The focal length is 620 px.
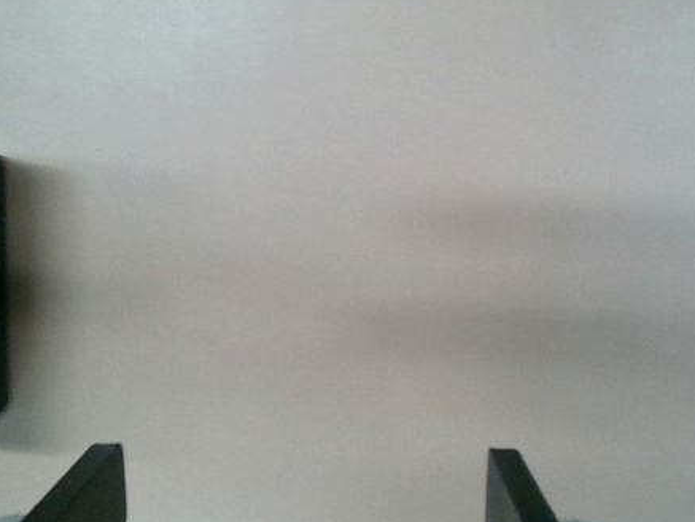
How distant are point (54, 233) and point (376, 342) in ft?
0.887

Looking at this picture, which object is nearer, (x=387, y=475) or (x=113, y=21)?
(x=113, y=21)

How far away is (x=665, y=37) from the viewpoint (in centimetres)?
42.2

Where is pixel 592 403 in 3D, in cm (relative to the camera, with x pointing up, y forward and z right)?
(-11.3, 49.1, 19.5)

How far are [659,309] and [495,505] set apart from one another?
1.260 ft

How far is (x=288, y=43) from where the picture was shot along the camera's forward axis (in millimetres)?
442

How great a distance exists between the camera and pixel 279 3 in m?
0.436

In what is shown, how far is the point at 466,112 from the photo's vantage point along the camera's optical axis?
1.458 ft

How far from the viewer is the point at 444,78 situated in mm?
440

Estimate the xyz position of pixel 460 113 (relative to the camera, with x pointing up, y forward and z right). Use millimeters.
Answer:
(108, 445, 83)

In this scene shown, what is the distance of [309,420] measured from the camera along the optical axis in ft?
1.683

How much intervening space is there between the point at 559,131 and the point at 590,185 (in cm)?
4.7

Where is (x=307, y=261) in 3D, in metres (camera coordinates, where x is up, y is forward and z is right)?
(0.000, 0.480, -0.031)

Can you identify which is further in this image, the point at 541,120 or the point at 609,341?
the point at 609,341

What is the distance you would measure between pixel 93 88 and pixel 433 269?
0.960ft

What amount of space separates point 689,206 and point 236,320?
0.356 metres

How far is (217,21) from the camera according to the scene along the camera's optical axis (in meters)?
0.442

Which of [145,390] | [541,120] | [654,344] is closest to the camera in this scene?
[541,120]

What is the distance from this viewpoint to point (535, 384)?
490 mm

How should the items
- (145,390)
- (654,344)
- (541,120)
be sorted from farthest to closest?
1. (145,390)
2. (654,344)
3. (541,120)

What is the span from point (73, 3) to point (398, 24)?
24.0 centimetres

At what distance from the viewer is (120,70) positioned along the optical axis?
0.456 m

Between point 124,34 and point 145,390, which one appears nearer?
point 124,34
